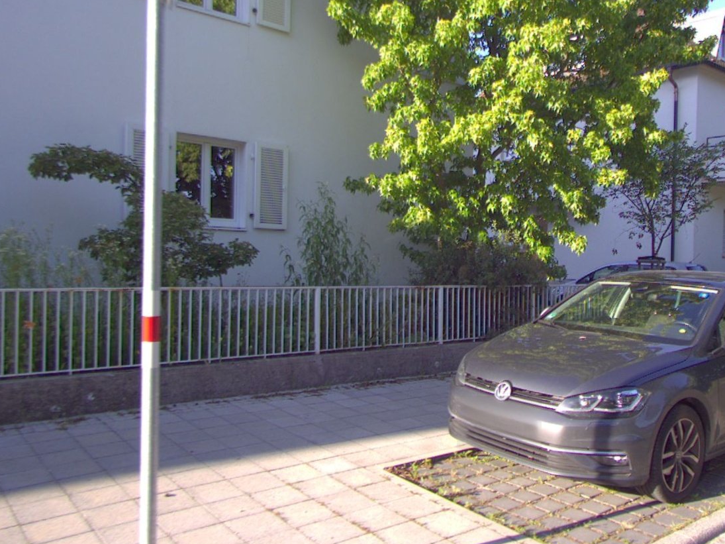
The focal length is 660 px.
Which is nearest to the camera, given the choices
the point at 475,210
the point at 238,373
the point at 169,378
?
the point at 169,378

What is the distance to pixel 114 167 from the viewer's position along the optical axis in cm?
747

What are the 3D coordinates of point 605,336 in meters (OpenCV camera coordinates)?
(1.78, 0.45, 4.69)

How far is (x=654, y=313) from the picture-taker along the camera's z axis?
20.0 feet

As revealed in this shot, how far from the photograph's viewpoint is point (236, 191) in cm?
996

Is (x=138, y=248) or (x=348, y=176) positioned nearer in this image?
(x=138, y=248)

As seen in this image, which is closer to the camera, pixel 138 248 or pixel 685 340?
pixel 685 340

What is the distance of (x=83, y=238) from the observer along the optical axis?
7.80m

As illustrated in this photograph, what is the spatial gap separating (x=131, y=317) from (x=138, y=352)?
1139mm

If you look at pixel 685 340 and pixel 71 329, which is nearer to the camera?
pixel 685 340

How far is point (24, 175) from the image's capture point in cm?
812

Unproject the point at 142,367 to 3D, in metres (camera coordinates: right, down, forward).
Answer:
(-2.04, 0.86, 6.32)

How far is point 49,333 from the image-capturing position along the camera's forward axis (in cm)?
657

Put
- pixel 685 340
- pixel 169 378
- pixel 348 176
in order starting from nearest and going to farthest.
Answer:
pixel 685 340 < pixel 169 378 < pixel 348 176

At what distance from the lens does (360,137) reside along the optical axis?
1103cm

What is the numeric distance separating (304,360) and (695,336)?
13.6 feet

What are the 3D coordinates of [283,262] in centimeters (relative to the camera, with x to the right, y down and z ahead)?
(-119, -15, 1022)

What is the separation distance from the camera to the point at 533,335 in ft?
16.6

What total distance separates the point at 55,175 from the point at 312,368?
3.51m

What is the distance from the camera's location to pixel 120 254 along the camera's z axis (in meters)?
7.04

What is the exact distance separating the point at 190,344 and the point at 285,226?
369 cm

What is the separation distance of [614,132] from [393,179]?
3.10 metres

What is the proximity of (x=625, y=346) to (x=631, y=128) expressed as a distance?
6510mm
